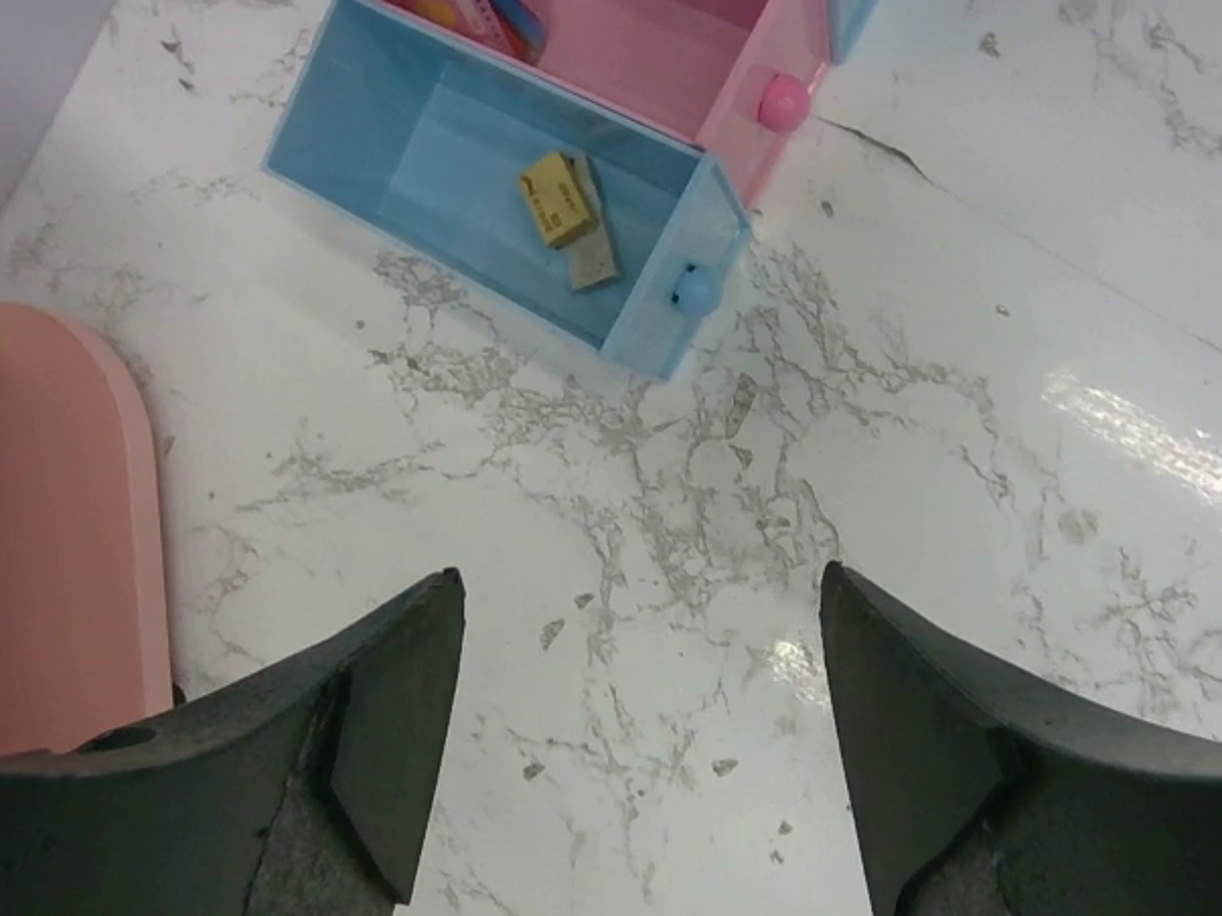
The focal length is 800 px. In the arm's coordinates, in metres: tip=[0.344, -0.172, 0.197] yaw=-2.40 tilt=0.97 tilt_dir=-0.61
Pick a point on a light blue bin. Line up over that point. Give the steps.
Light blue bin: pixel (414, 128)
Spot straight below the gripper: (779, 556)
Offset right in the picture ≈ -0.163 m
Offset up in the picture ≈ 0.197 m
Picture right, in the arm's axes = (cos(yaw), sin(yaw)) = (cos(-2.40), sin(-2.40)) = (-0.737, -0.675)
Picture up, in the arm's axes = (-sin(yaw), cos(yaw)) = (0.675, -0.737)
Move = offset right · picture right + offset up · picture up = -0.163 · (-0.737, -0.675) + 0.197 · (0.675, -0.737) = (0.253, -0.035) m
Target = tip + move = (0.344, -0.172) + (0.253, -0.035) = (0.597, -0.207) m
Length of the move = √(0.253² + (-0.035)²) = 0.255 m
Lined up before the move (within 0.02 m)? 0.255 ≥ 0.02, so no
